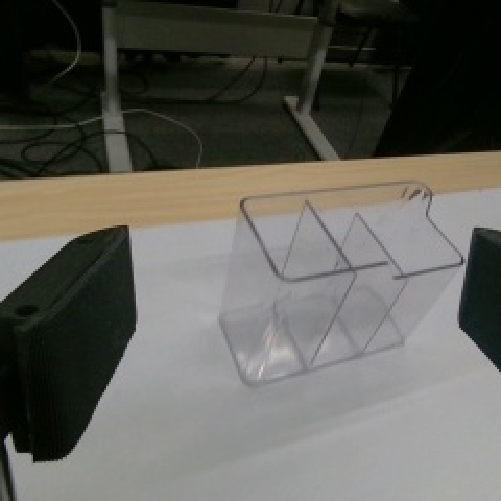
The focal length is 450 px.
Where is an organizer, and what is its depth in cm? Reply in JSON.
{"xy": [328, 282], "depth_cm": 22.6}
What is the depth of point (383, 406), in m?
0.28
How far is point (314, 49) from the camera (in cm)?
166.3
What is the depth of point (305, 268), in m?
0.28
